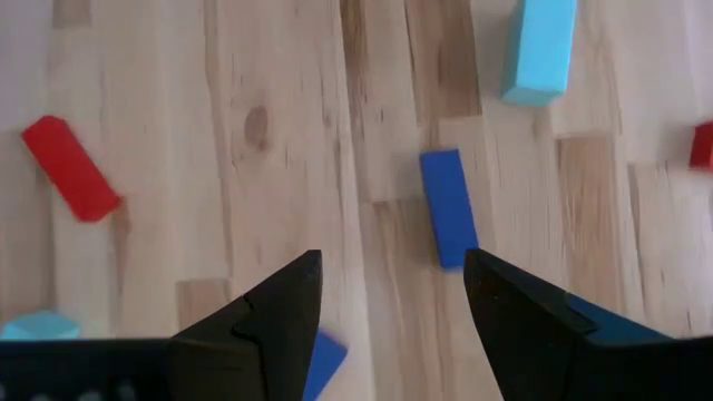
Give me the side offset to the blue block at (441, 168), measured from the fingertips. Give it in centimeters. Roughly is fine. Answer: right 4
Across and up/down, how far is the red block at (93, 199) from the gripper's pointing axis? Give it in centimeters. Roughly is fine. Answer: left 20 / down 3
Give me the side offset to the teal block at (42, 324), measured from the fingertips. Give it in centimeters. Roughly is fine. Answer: left 22
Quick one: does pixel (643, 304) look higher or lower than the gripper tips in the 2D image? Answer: Lower
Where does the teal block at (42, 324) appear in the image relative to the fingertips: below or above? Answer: Below
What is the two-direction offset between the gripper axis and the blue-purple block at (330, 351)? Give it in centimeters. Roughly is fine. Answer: left 3 / down 12
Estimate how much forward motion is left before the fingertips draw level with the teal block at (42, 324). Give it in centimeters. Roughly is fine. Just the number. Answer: 10
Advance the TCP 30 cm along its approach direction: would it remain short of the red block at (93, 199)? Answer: No
